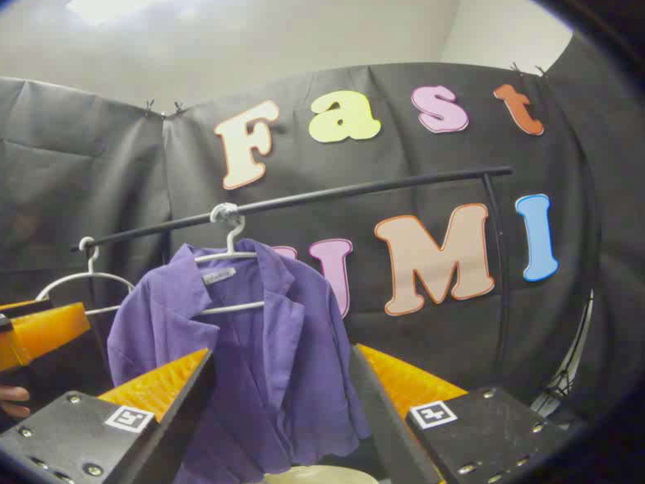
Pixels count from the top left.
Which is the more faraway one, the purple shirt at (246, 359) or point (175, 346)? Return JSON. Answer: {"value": "purple shirt at (246, 359)"}
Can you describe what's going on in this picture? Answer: A purple jacket hangs on a white hanger from a black rail, with another hanger to its left. Behind it is a black cloth backdrop decorated with large colourful letters, including the word "Fast". Orange and black gripper jaws reach in from the bottom of the view.
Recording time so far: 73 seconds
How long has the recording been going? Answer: 73 seconds
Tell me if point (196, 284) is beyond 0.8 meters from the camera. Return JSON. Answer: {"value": false}
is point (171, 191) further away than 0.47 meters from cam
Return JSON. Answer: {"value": true}
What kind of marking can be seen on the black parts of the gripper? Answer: Each side has a small square black-and-white marker on it.
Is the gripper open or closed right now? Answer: It's open.
